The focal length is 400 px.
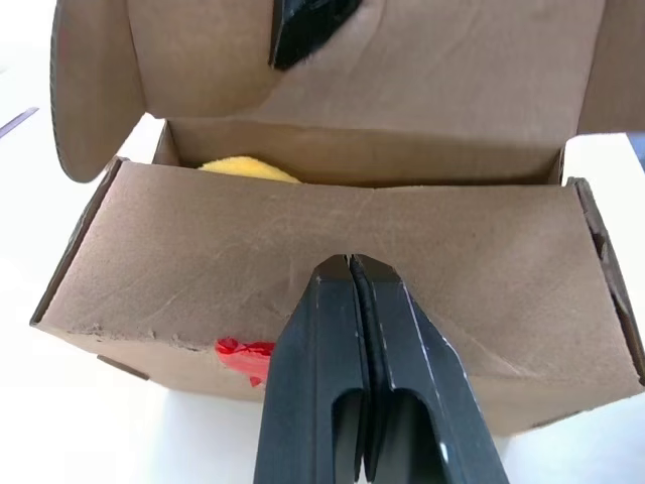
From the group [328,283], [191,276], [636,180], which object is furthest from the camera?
[636,180]

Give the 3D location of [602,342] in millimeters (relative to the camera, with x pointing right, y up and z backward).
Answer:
(65, -23, -91)

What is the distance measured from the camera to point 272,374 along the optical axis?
0.064 meters

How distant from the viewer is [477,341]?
0.305 feet

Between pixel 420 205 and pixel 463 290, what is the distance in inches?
1.17

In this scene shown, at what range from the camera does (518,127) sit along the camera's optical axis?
0.398 ft

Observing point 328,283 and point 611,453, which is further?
point 611,453

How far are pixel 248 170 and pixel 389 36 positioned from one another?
0.194 ft

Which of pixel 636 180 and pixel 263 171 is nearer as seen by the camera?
pixel 263 171

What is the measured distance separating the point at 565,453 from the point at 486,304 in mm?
55

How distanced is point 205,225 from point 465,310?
0.074 m

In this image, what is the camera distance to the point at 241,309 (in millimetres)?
100

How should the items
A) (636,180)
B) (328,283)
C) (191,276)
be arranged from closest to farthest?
(328,283) < (191,276) < (636,180)

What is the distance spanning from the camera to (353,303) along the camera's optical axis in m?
0.071

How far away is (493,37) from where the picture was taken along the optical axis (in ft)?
0.367

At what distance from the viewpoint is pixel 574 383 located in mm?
88

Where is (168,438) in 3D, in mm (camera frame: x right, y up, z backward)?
(-52, -67, -134)

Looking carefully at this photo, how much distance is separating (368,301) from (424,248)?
0.137ft

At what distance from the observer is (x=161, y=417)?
0.448 ft

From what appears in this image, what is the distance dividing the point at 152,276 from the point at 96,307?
0.016 m

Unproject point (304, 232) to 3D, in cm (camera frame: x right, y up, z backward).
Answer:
(-0.5, 0.3, -11.4)

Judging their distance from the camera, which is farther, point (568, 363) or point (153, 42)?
point (153, 42)

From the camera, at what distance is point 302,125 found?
0.394 feet
